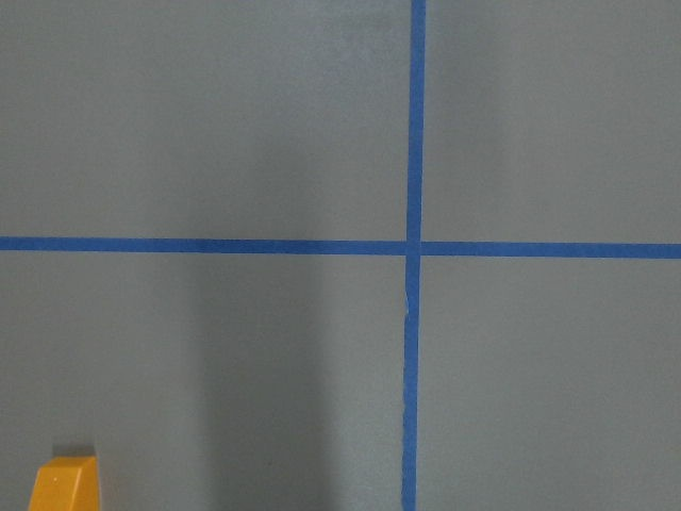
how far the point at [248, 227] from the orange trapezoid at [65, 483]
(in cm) 21.3 cm
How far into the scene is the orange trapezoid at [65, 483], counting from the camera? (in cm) 33.1 cm
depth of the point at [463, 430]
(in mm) 341 mm
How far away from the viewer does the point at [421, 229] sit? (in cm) 34.0 cm
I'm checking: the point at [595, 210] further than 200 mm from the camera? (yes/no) yes
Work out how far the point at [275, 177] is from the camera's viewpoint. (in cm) 34.4 cm
